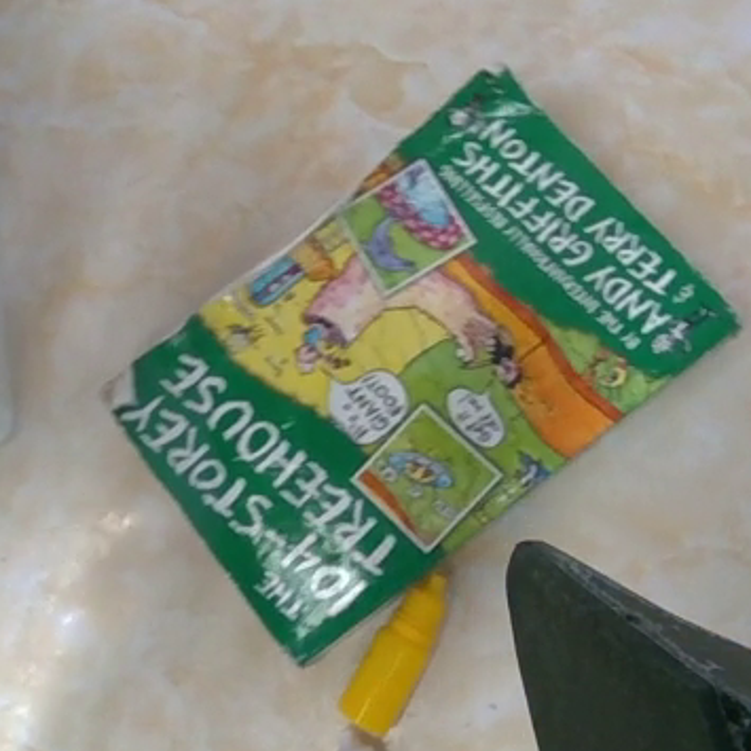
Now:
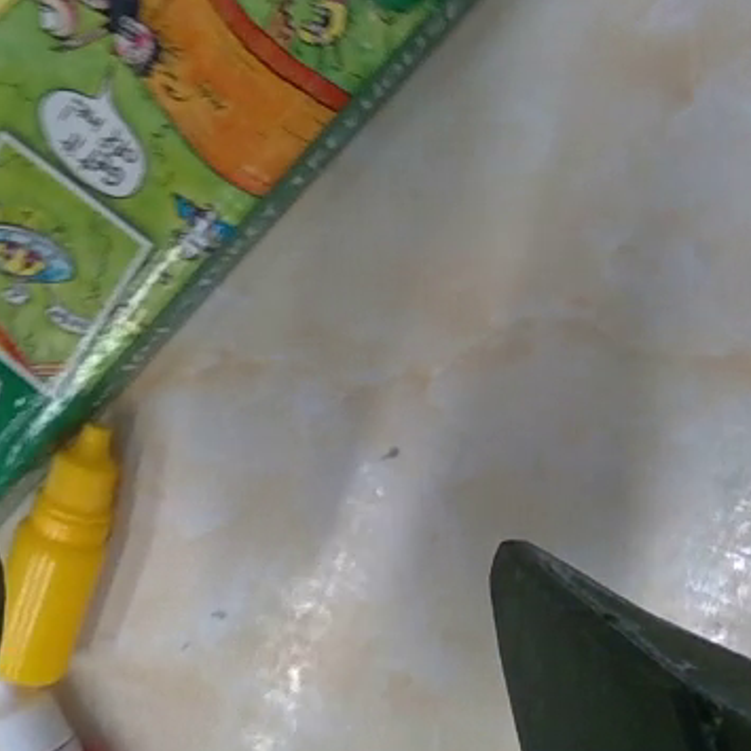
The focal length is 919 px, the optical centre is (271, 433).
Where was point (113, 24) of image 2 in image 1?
[496, 359]
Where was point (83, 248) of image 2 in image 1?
[460, 471]
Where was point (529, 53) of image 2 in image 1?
[711, 405]
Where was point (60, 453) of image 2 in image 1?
[416, 588]
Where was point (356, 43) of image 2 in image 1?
[629, 389]
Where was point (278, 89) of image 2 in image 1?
[584, 406]
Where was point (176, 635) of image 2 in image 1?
[461, 718]
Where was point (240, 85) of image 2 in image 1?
[563, 401]
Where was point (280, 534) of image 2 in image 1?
hidden
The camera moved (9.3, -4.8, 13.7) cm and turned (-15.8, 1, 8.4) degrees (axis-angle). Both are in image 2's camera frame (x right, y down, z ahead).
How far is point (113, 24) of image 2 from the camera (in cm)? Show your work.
Same point in image 1: (496, 359)
Lens distortion: small
Without the rotation = (496, 359) rotated by (15.8, -1, -8.4) degrees = (460, 59)
Parallax in x = 460 − 113 = 347 px
Pixels from centre = 460 − 271 = 189 px
Depth = (focal length × move right − pixels from centre × move ahead) ÷ parallax = (919 × 9.3 − 189 × 13.7) ÷ 347 = (8546.7 − 2589.3) ÷ 347 = 5957.4 ÷ 347 = 17.2 cm
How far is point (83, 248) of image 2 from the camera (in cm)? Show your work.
Same point in image 1: (460, 471)
Lens distortion: small
Without the rotation = (460, 471) rotated by (15.8, -1, -8.4) degrees = (434, 187)
Parallax in x = 434 − 83 = 351 px
Pixels from centre = 434 − 271 = 163 px
Depth = (focal length × move right − pixels from centre × move ahead) ÷ parallax = (919 × 9.3 − 163 × 13.7) ÷ 351 = (8546.7 − 2233.1) ÷ 351 = 6313.6 ÷ 351 = 18.0 cm
